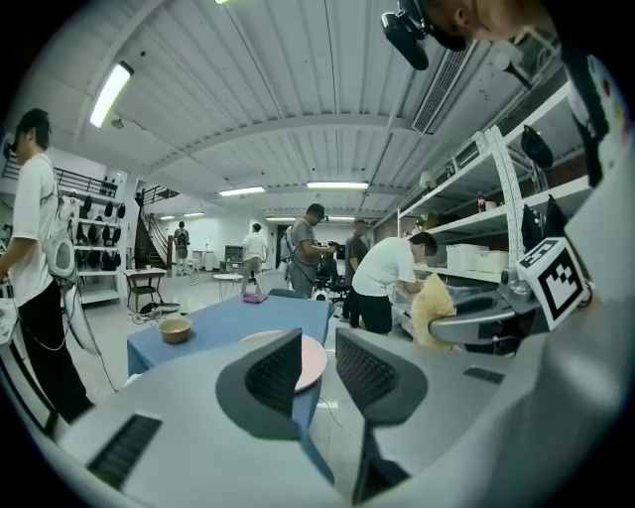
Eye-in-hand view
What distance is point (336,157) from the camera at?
about 7.9 feet
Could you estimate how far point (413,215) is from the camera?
about 7.0 feet
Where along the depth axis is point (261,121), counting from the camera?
about 5.2 feet
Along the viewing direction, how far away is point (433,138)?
about 4.4 feet
